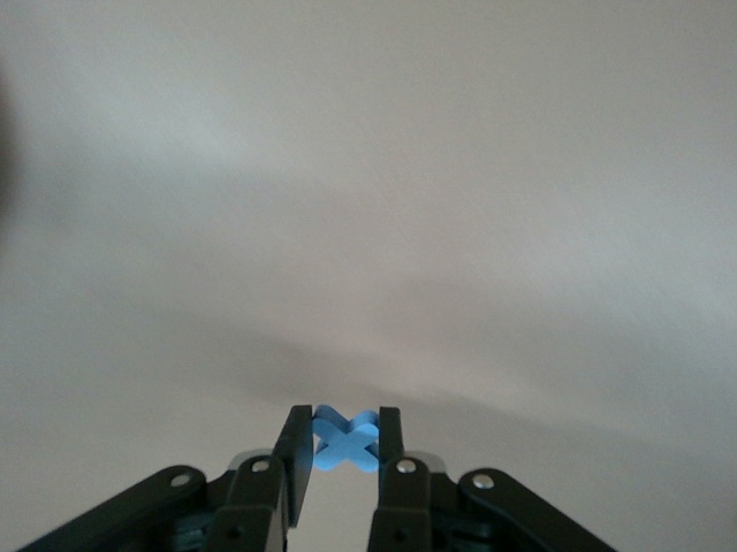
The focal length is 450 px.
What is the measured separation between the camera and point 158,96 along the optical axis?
8.04 inches

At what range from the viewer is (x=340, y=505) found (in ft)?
0.717

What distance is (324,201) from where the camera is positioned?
0.671ft

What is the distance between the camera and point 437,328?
207mm

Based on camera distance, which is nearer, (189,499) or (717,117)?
(189,499)

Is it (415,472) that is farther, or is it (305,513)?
(305,513)

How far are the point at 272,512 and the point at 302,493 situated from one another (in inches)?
1.94

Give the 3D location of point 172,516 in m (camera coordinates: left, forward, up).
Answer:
(0.046, 0.102, -0.054)

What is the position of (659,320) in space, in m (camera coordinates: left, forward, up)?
(-0.130, 0.200, -0.018)

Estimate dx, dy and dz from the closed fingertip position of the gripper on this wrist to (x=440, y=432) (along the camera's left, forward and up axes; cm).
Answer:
(-4.3, 4.8, -1.0)

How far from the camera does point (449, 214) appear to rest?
0.202m

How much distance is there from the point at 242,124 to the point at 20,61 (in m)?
0.109

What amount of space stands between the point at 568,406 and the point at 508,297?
0.059 meters

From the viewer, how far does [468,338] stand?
0.678 feet

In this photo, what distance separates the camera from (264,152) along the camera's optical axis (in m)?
0.204

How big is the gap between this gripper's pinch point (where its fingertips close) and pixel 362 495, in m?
0.068

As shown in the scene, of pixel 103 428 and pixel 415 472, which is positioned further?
pixel 103 428

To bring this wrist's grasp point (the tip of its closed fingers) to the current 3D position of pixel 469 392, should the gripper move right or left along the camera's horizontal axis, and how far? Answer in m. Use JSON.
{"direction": "right", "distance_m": 0.056}

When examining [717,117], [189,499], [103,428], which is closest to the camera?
[189,499]

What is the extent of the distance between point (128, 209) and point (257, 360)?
9.4 cm

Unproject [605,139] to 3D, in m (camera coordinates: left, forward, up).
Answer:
(-0.102, 0.194, 0.062)

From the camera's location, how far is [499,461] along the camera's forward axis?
211mm

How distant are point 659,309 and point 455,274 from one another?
0.306 feet

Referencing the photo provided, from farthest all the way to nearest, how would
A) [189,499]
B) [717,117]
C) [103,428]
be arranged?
1. [103,428]
2. [717,117]
3. [189,499]

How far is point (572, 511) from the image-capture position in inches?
8.33

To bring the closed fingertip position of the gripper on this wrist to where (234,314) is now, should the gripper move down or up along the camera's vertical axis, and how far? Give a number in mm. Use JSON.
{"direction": "up", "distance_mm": 46}

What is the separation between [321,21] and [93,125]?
0.383 ft
